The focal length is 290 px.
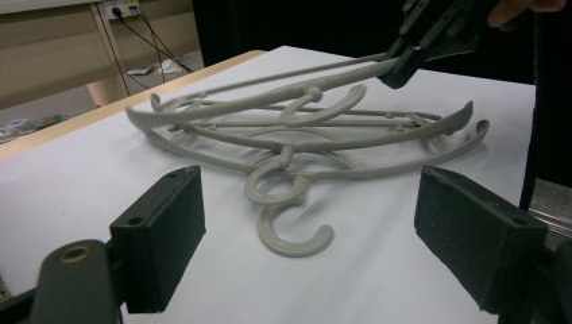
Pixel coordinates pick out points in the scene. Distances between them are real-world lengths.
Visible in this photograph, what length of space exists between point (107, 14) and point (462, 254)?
1815mm

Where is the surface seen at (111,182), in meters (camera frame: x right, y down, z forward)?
(-0.188, 0.022, 0.313)

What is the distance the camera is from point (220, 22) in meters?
1.437

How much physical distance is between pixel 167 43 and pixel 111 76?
36.4 centimetres

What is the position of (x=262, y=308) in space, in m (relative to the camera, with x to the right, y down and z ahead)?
(-0.016, 0.100, 0.199)

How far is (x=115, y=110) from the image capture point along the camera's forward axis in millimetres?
501

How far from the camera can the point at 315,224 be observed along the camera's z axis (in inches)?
10.15

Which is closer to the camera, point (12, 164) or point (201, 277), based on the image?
point (201, 277)

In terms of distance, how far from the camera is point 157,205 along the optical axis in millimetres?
73

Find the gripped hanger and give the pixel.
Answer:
(270, 95)

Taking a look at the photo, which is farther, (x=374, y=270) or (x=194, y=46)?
(x=194, y=46)

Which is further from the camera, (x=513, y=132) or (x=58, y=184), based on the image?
(x=513, y=132)

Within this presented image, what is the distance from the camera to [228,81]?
53.1 cm

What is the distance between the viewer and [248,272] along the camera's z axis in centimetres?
22.1

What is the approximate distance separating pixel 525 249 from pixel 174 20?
194.1 centimetres

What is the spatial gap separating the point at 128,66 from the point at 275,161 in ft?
5.412

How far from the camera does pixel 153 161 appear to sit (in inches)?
13.46

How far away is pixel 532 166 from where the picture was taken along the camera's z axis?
1.042 ft
